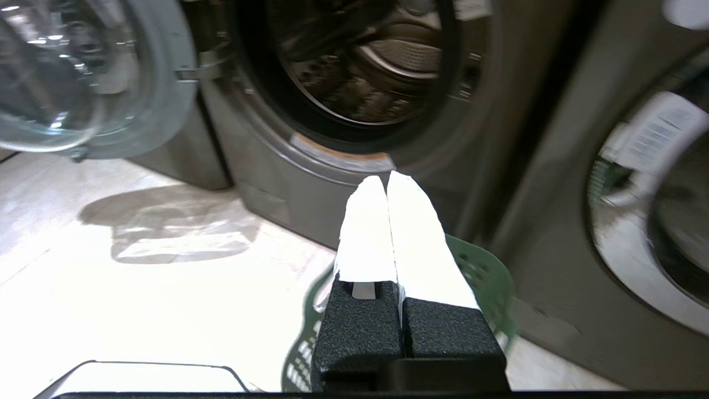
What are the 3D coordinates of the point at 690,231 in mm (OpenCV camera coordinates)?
(458, 46, 479)

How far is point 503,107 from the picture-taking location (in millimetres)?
532

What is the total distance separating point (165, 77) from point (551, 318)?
35.96 inches

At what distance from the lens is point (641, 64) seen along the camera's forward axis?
37.8 cm

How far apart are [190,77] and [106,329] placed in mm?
650

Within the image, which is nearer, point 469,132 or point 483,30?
point 483,30

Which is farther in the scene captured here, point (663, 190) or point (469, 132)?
point (469, 132)

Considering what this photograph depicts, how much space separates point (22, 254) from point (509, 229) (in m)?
1.29

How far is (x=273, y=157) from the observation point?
840mm

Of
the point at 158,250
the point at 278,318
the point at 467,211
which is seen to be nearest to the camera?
the point at 467,211

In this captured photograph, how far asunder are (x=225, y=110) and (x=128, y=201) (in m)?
0.59

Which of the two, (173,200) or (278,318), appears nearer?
(278,318)

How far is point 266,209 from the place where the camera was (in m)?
1.04

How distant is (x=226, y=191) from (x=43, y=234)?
541 millimetres

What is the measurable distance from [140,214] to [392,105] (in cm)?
84.5

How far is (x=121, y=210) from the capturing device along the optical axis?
1.13m

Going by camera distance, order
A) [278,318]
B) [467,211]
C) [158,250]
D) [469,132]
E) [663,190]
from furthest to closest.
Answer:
[158,250] > [278,318] > [467,211] > [469,132] > [663,190]

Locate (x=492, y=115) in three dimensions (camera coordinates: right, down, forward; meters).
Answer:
(0.212, -0.127, 0.546)

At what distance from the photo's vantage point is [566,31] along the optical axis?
1.433 ft

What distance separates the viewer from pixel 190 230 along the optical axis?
1.07 m

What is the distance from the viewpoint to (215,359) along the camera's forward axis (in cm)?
82.2

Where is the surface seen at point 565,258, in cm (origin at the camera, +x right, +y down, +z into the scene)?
(36.8, 10.4, 61.6)

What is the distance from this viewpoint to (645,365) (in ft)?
2.25
